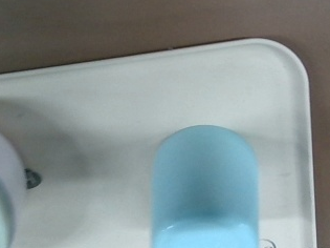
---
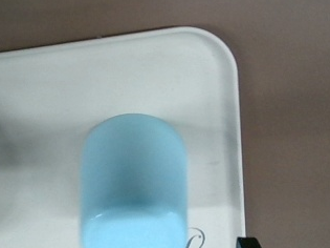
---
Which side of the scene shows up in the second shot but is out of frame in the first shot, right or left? right
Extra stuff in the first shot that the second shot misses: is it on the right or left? left
